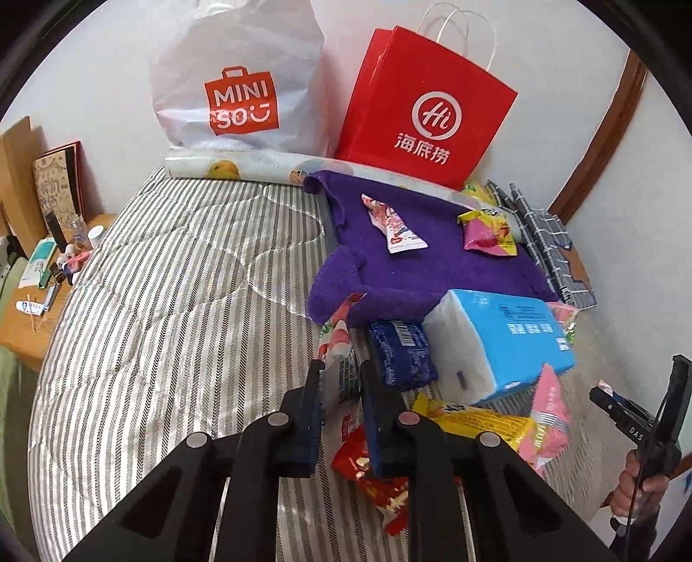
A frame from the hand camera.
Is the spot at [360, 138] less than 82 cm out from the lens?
Yes

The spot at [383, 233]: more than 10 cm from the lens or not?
Yes

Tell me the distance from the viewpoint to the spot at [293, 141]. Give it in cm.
30.4 cm

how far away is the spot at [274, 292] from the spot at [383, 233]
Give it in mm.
159 mm

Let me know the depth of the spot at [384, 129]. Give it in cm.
33.8 cm

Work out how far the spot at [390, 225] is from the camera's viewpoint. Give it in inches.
11.1 in

